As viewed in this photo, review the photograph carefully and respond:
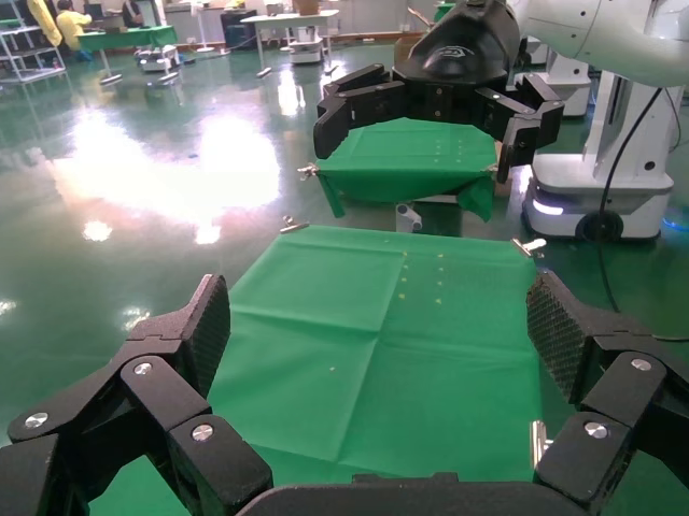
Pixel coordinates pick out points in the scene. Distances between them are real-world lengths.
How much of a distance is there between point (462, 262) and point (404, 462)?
1.521 feet

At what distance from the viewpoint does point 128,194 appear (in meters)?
2.766

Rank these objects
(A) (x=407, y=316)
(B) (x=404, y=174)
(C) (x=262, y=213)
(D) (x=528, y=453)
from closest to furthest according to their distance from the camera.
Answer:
(D) (x=528, y=453) < (A) (x=407, y=316) < (B) (x=404, y=174) < (C) (x=262, y=213)

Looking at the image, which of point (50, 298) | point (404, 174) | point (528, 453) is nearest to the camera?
point (528, 453)

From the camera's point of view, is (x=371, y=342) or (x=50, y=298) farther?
(x=50, y=298)

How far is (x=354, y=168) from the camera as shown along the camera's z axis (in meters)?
1.413

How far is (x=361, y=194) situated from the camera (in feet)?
4.794

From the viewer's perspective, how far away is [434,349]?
29.81 inches

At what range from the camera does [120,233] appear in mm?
2376

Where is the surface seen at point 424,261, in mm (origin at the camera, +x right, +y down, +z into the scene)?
(165, 8, 965)

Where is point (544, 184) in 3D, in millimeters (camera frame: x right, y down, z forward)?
(810, -299, 1893)

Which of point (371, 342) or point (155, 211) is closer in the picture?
point (371, 342)

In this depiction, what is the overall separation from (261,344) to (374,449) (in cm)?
26.6

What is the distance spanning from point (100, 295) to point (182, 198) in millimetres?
917

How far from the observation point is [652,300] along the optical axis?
5.397ft

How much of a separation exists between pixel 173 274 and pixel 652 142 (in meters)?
1.960

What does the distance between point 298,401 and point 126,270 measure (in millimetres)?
1677

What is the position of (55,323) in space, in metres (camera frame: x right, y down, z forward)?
(-1.109, 0.251, 1.789)

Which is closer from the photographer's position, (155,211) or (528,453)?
(528,453)

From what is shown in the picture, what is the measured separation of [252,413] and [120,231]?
2.032 m

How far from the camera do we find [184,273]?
206.1 centimetres

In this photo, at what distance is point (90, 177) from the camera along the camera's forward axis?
116.96 inches

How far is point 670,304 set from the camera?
1.621 meters
